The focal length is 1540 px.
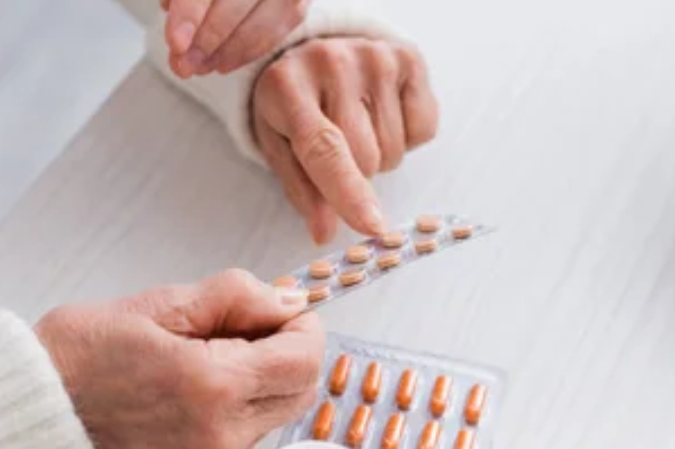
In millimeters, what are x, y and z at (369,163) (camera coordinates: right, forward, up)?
(16, 780, 31)

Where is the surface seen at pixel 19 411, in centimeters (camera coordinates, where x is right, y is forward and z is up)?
(-13, 61, -8)

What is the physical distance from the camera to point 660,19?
89cm

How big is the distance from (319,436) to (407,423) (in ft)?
0.13

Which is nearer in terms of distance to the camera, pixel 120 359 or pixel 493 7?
pixel 120 359

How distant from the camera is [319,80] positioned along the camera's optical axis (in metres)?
0.81

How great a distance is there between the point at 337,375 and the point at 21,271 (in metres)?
0.17

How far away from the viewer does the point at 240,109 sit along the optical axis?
2.63ft

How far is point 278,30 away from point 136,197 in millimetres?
112

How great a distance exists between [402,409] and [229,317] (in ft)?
0.29

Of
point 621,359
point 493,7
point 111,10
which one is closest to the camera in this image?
point 621,359

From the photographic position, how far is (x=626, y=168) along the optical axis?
81cm

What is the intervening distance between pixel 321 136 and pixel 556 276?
0.44ft

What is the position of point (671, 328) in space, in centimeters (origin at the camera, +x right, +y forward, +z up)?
(16, 74, -5)

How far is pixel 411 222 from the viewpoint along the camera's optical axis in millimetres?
774

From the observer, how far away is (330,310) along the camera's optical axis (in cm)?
74

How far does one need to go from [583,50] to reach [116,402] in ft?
1.20

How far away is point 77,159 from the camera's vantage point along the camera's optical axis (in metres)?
0.80

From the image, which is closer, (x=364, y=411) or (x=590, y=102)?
(x=364, y=411)

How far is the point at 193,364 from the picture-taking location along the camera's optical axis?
0.64 m

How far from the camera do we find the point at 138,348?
0.64 meters

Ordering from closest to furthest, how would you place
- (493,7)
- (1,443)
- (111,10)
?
(1,443), (493,7), (111,10)

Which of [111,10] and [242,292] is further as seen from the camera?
[111,10]
